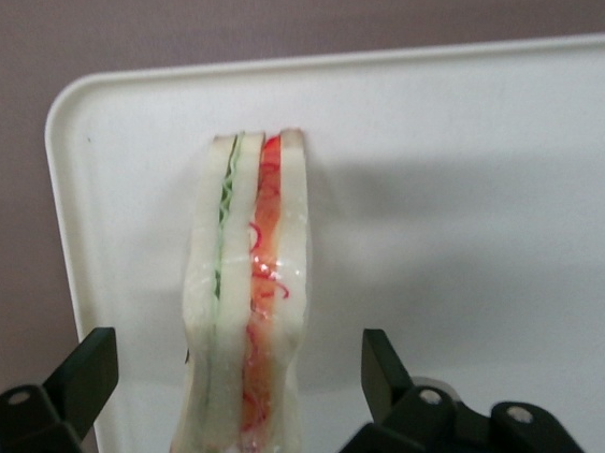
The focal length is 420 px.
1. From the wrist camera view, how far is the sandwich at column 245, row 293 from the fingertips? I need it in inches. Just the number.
1
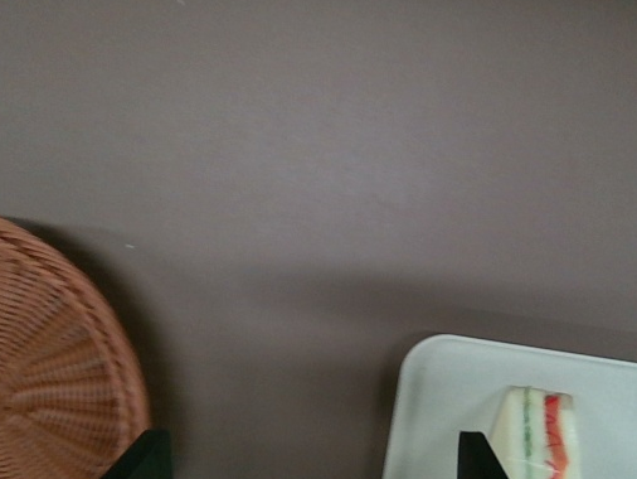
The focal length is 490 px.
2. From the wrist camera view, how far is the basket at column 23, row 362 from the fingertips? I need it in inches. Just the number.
12
